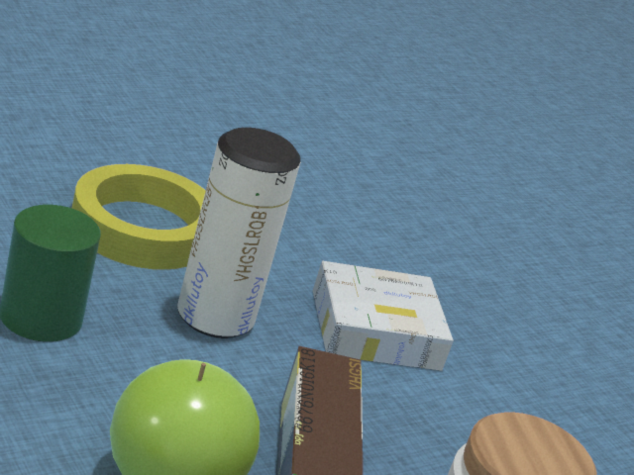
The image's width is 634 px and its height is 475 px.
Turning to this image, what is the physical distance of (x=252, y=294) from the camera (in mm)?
849

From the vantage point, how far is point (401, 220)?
1.071 m

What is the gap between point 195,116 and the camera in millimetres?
1137

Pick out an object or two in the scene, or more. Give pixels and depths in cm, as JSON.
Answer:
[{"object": "box", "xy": [381, 316], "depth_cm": 88.6}, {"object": "can", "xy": [238, 232], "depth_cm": 81.8}]

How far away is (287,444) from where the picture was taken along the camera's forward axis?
74.5cm

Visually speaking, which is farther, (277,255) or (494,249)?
(494,249)

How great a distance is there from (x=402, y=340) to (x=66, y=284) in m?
0.229

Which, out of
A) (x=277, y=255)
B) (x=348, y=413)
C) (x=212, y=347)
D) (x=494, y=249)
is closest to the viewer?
(x=348, y=413)

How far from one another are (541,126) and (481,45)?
19.5 centimetres

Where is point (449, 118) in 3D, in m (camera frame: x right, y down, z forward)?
(0.129, -0.116, 1.276)

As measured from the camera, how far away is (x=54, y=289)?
2.600ft

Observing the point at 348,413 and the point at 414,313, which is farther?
the point at 414,313

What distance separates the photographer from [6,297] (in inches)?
31.82

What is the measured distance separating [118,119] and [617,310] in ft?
1.430

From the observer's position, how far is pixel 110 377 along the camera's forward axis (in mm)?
799

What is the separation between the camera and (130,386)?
0.704m

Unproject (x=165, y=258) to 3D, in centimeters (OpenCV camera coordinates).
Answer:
(-10.5, 1.5, 91.2)

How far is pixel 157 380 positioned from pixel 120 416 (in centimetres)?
2.7
